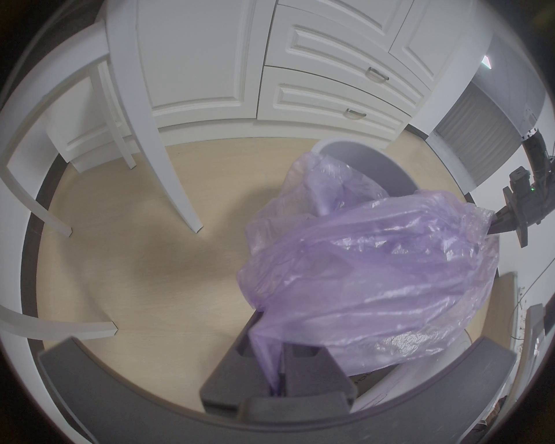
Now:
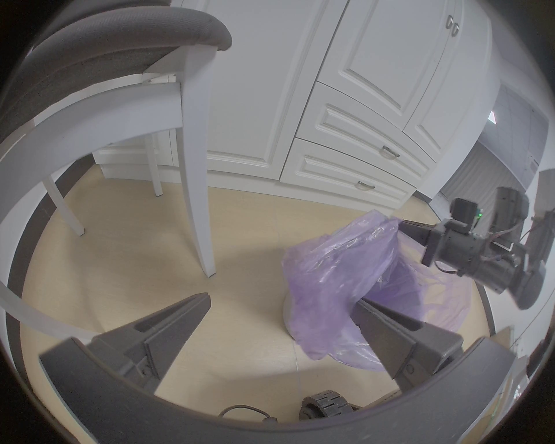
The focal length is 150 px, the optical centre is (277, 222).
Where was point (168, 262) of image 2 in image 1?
[153, 229]
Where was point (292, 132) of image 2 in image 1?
[260, 61]
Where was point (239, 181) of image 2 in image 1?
[213, 128]
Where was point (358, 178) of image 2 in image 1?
[345, 105]
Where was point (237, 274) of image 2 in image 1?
[226, 223]
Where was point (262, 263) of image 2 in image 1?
[251, 207]
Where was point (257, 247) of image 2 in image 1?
[243, 191]
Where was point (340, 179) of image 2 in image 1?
[325, 107]
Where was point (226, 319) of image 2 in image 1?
[222, 272]
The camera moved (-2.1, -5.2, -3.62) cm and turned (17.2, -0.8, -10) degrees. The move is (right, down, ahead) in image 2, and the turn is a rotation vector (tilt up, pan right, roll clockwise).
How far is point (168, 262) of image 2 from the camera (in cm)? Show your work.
Match in image 1: (153, 229)
Lens distortion: too large to triangulate
Depth by eye ≈ 33.8 cm
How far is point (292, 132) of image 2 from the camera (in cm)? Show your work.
Match in image 1: (260, 61)
Lens distortion: too large to triangulate
Depth by eye ≈ 43.0 cm
